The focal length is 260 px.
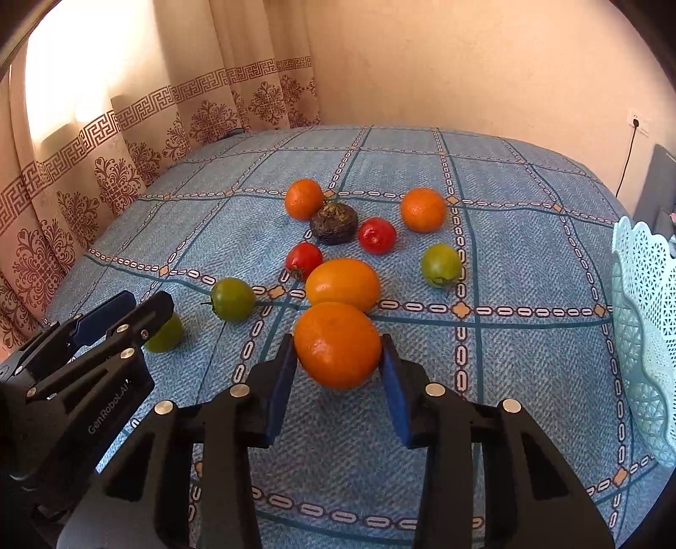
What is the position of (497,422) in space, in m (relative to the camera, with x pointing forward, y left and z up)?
(0.060, -0.051, -0.046)

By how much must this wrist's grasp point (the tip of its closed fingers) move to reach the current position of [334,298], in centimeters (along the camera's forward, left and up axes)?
(1.8, 0.2, 2.4)

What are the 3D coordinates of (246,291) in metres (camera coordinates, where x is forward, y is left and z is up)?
(0.163, 0.058, -0.010)

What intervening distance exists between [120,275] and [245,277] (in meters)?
0.169

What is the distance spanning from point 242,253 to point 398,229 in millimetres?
136

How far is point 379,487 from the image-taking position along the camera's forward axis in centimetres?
9.2

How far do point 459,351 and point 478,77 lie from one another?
1069 mm

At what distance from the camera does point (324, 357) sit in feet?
0.332

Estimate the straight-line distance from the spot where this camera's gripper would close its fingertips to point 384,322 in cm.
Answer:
4.0

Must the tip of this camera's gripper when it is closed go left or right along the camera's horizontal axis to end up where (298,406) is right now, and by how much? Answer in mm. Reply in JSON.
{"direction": "left", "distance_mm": 21}

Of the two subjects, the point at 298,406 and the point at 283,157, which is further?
the point at 283,157

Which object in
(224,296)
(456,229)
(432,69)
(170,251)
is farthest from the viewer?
(432,69)

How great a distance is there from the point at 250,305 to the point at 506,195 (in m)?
0.270

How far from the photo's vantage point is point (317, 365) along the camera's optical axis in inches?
4.04

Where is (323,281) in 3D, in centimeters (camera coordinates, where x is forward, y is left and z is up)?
(14.9, 0.7, -0.2)

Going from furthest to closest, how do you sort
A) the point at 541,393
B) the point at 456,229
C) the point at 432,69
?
the point at 432,69
the point at 456,229
the point at 541,393

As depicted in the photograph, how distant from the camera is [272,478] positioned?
0.098 m

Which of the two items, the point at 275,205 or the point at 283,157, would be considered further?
the point at 283,157

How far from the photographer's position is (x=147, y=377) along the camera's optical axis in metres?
0.078

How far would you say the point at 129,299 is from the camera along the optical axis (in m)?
0.143

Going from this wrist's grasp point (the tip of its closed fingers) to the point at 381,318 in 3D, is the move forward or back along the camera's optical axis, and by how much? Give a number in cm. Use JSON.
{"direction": "forward", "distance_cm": 2.8}

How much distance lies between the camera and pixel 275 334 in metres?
0.157

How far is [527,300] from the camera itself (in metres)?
0.144

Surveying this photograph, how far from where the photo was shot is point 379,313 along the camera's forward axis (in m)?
0.160

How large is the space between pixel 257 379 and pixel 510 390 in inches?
5.15

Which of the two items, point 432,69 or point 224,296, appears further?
point 432,69

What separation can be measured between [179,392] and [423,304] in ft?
0.559
